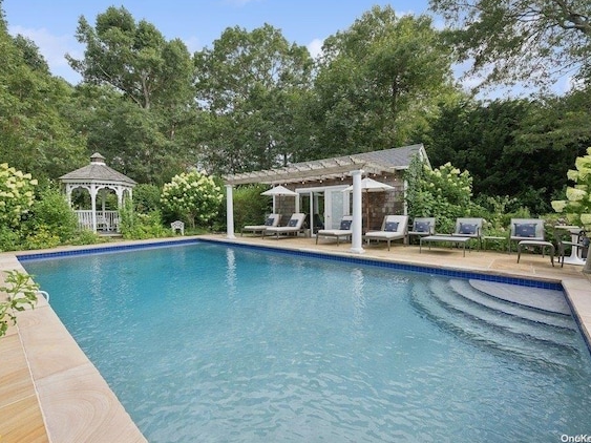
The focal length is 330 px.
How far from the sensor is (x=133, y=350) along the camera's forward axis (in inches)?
157

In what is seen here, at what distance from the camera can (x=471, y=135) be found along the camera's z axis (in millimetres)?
14915

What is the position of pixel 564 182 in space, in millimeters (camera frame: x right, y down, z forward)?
(10443, -1534, 12881)

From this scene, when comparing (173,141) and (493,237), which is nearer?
(493,237)

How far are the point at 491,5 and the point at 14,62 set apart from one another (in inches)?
779

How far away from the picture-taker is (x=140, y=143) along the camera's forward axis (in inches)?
846

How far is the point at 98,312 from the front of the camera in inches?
212

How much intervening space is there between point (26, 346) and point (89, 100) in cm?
2379

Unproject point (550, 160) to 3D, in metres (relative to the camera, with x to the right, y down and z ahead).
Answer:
(10.26, -2.47, 13.33)

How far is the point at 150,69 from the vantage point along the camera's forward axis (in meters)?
22.9

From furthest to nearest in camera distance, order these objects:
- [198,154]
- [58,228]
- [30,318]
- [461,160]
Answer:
[198,154], [461,160], [58,228], [30,318]

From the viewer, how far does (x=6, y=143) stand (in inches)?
500

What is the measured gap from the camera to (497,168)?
14.2 meters

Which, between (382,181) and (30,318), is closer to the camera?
(30,318)

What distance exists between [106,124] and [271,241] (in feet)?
52.4

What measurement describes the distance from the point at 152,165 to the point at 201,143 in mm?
4710

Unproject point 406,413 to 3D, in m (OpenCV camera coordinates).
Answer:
(0.93, 1.60, 2.77)

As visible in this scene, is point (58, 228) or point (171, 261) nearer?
point (171, 261)

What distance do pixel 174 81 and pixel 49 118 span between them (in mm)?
10626

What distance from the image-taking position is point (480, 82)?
1491 cm

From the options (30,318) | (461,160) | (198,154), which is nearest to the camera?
(30,318)

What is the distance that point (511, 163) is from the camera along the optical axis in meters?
14.1

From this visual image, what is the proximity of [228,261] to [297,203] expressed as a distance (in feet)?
20.0
